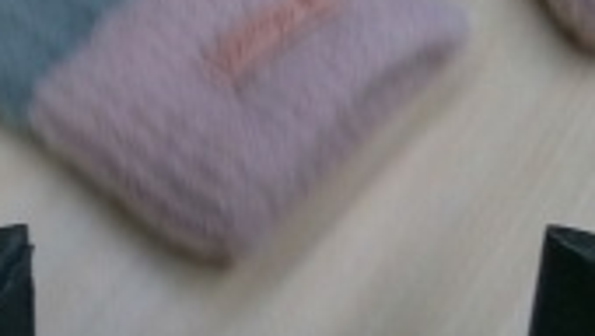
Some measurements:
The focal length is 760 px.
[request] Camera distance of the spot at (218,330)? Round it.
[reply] 0.13 m
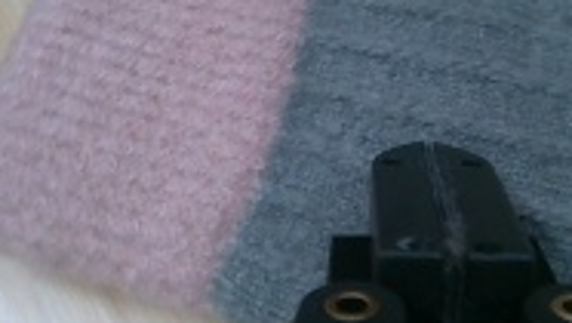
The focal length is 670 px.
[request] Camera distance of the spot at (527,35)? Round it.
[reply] 0.11 m
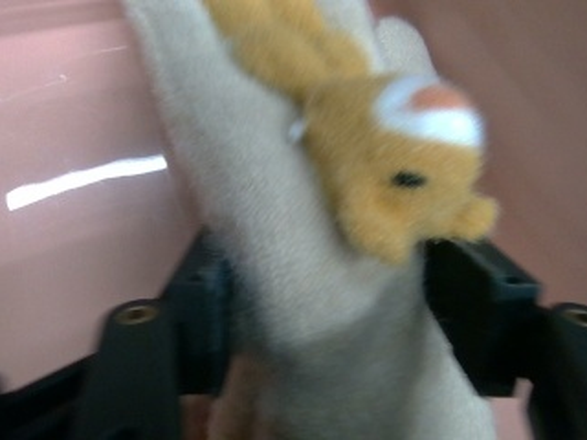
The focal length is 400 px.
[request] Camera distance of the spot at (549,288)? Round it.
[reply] 0.13 m
